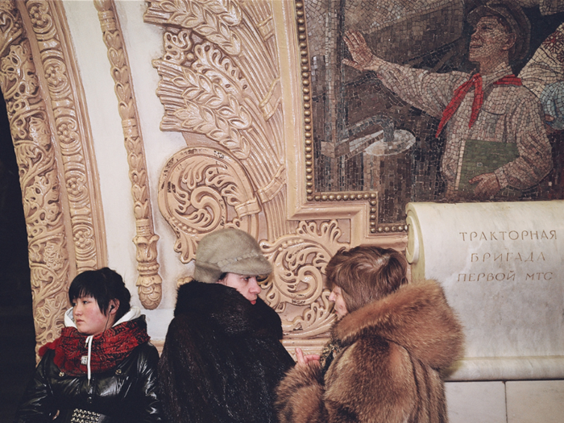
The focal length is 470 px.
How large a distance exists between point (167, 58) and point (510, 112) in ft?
6.10

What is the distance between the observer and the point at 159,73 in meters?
2.53

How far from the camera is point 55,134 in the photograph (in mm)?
2639

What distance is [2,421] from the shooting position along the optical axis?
278 centimetres

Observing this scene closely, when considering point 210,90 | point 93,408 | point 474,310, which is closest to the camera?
point 93,408

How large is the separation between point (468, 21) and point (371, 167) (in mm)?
897

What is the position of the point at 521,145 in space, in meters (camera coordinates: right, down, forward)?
(1.29, -0.35, 2.50)

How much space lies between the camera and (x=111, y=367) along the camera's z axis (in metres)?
1.85

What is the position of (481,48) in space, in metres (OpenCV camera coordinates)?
(1.04, -0.85, 2.44)

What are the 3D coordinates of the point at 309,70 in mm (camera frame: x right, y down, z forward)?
(148, -750, 2475)

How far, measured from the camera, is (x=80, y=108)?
2.61 metres

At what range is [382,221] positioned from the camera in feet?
8.41

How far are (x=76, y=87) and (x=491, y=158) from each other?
230 cm

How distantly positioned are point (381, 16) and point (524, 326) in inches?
66.6

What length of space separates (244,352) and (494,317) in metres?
1.21

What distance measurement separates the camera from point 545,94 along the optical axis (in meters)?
2.47

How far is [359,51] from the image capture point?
8.07ft

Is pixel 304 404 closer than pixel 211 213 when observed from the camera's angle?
Yes

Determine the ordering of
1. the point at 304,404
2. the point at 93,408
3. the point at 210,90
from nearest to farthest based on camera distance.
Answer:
1. the point at 304,404
2. the point at 93,408
3. the point at 210,90

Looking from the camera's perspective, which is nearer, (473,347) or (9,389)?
(473,347)

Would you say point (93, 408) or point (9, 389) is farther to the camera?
point (9, 389)

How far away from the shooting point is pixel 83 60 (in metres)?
2.57

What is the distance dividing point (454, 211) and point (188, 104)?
150 cm
